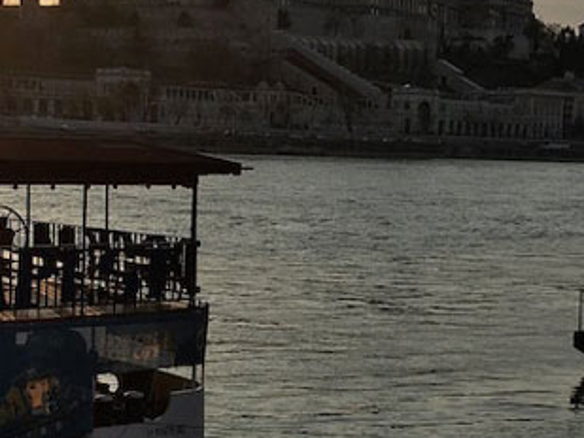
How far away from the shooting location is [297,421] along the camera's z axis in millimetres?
24746

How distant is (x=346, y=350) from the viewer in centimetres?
3321

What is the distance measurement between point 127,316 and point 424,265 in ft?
123

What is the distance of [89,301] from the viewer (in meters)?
19.1

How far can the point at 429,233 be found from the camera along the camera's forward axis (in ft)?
237

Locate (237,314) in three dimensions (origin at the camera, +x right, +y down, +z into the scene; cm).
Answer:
(-150, 261, 3785)

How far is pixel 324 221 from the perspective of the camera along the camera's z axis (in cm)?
7569

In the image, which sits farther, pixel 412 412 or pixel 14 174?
pixel 412 412

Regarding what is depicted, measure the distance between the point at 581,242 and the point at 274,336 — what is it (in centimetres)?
3900

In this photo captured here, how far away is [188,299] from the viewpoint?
19.8 meters

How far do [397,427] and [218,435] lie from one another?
11.7ft

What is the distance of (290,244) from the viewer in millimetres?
60630

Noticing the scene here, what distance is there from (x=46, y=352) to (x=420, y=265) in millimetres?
38432

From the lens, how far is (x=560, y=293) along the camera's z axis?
155 feet

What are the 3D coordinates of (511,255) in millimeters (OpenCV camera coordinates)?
(9731, 1636, 61177)

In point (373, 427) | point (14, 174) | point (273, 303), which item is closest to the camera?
point (14, 174)

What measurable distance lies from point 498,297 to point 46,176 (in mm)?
29323

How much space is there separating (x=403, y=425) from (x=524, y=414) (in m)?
2.78

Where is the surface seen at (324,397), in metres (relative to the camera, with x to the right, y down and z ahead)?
(0.63, 3.51, 27.19)

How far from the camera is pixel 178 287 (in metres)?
19.9

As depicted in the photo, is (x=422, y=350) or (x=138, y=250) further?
(x=422, y=350)

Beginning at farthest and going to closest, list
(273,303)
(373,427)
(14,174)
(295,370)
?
(273,303) → (295,370) → (373,427) → (14,174)
